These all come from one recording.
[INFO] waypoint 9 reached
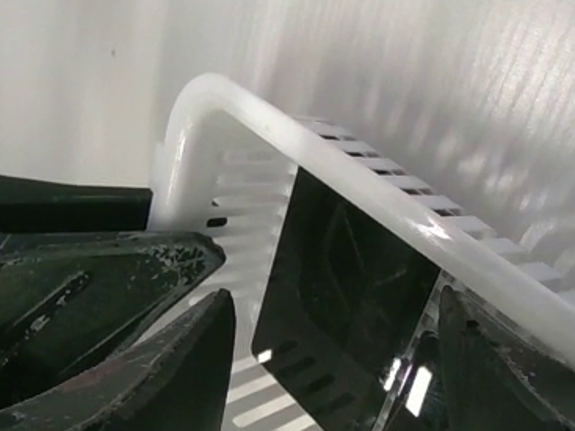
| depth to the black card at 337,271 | 7 inches. |
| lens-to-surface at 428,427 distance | 6 inches. |
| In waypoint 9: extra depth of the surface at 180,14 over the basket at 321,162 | 5 inches. |
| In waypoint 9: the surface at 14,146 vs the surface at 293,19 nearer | The surface at 293,19. |
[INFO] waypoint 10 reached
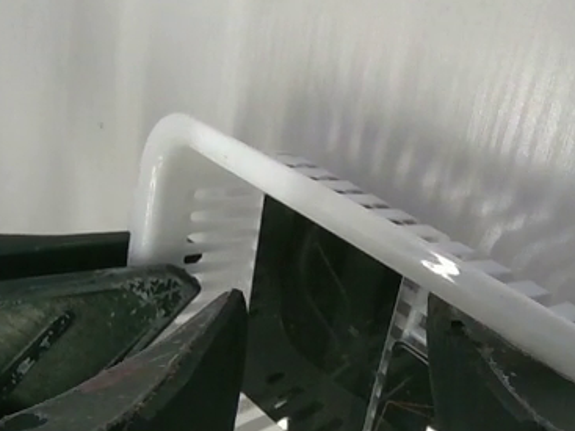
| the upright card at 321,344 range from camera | 7 inches. |
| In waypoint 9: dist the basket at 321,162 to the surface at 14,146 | 13 inches. |
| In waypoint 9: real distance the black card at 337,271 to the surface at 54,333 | 3 inches. |
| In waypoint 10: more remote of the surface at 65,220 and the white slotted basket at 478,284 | The surface at 65,220. |
